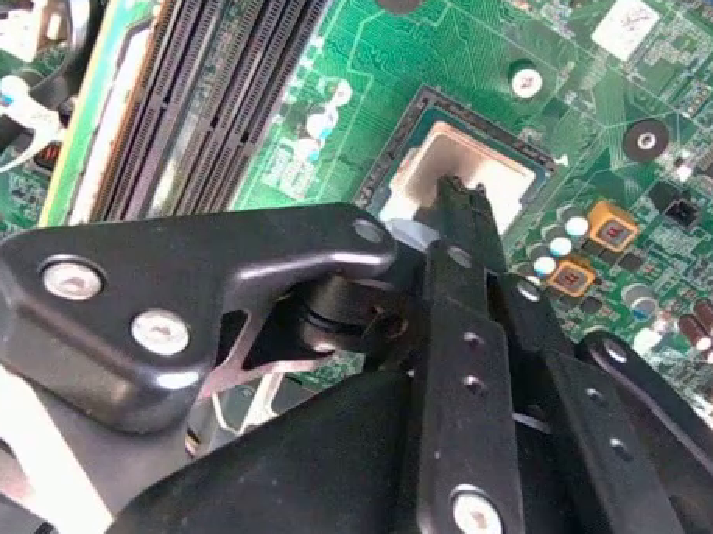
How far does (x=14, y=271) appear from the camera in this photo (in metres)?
0.072

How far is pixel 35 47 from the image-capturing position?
0.135 metres

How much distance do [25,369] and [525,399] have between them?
70 millimetres

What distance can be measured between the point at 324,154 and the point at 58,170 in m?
0.065

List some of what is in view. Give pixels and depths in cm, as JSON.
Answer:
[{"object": "cpu", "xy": [435, 165], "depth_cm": 16.0}]

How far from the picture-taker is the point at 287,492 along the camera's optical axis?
65 mm

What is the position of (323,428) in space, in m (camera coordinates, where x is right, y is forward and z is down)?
(-0.004, 0.074, 0.019)

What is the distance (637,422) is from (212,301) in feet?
0.248

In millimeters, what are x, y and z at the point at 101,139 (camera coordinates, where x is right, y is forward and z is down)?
(-58, 145, -29)

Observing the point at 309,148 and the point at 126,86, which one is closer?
the point at 126,86

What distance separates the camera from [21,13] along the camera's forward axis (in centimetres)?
13.0

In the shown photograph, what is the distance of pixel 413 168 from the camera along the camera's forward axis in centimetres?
16.1

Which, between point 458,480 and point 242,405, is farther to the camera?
point 242,405

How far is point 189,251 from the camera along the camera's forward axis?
0.087 metres

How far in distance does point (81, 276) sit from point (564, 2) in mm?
122

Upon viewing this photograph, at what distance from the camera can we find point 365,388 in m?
0.083

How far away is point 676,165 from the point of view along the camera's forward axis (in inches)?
6.28

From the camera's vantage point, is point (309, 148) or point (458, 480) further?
point (309, 148)
